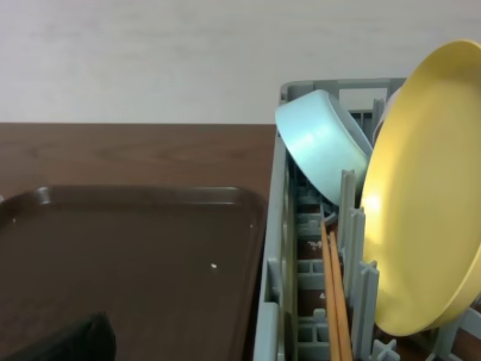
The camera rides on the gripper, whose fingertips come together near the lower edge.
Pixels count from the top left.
Does the plate located at (442, 179) lie closer than 10 centimeters to the tips of the claw? Reply YES or NO.

NO

